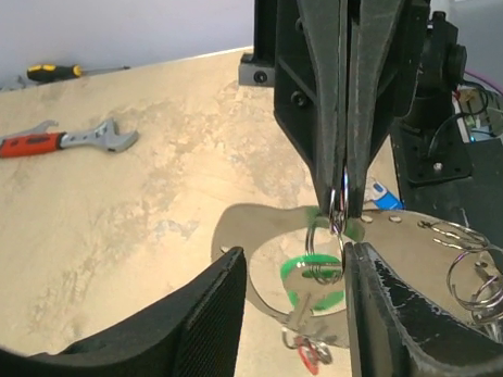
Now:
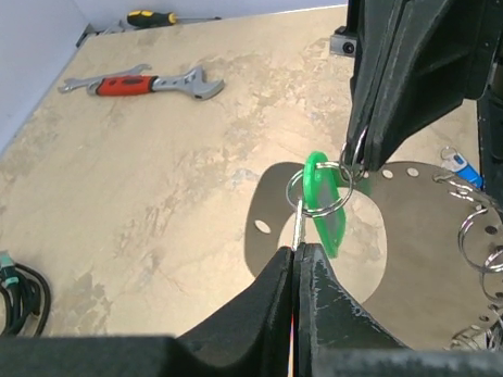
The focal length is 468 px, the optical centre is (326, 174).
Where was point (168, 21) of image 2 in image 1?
[73, 73]
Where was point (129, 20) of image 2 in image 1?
[30, 75]
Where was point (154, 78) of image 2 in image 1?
[62, 135]
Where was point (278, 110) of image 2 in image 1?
[197, 156]
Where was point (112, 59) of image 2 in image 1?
[12, 117]
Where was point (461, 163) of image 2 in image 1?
[381, 191]
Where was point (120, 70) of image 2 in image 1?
[22, 129]
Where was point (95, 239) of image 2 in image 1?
[5, 316]
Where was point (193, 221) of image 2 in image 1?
[116, 281]
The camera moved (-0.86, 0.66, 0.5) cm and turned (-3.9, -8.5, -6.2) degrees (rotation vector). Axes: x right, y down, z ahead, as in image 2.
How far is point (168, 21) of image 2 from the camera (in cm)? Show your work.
In image 1: (73, 73)
Lens distortion: small
Corrected for the turn = (73, 73) rotated by (3.9, 8.5, 6.2) degrees = (166, 25)
Shift in y = 25 − 21 = 4 px, too small to triangulate
Depth ≈ 87.1 cm
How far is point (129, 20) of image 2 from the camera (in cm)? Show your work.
In image 1: (30, 75)
Lens distortion: small
Corrected for the turn = (30, 75) rotated by (3.9, 8.5, 6.2) degrees = (128, 24)
Shift in y = 24 − 20 = 4 px, too small to triangulate
Depth ≈ 89.0 cm
